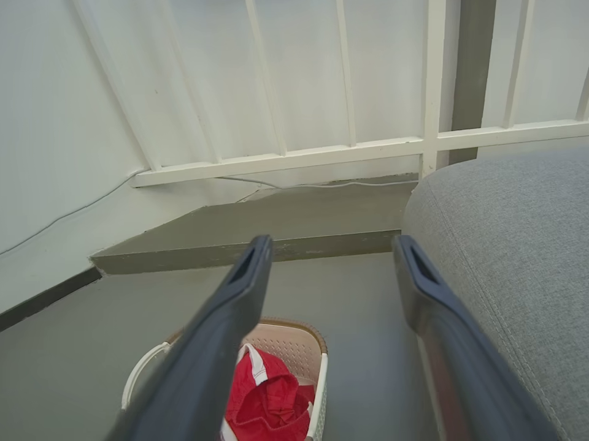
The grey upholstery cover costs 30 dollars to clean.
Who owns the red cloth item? The photo can't tell me who owns the red cloth item.
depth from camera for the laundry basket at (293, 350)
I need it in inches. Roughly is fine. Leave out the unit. 20
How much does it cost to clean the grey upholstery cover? It costs 30 dollars to clean.
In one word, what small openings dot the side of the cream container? Holes
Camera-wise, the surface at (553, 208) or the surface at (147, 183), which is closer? surface at (553, 208)
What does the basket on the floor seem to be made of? Plastic
